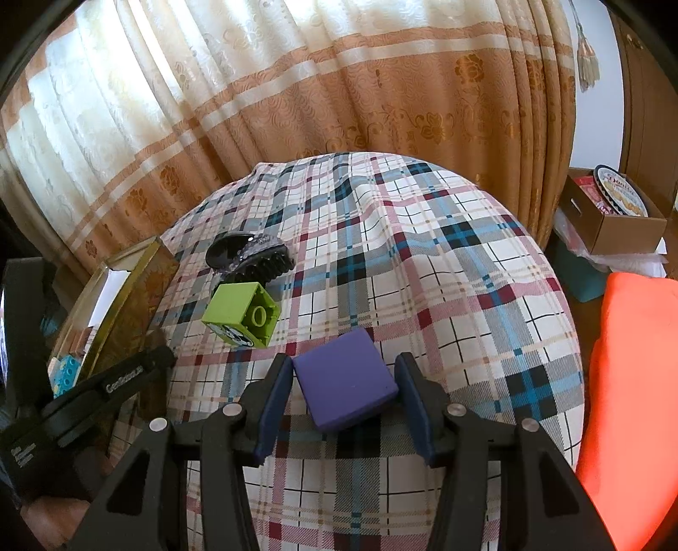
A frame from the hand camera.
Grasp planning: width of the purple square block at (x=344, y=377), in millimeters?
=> 37 mm
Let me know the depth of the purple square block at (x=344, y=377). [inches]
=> 4.2 in
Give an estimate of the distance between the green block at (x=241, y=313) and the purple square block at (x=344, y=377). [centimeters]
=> 7.4 cm
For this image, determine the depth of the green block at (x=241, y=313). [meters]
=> 0.144 m
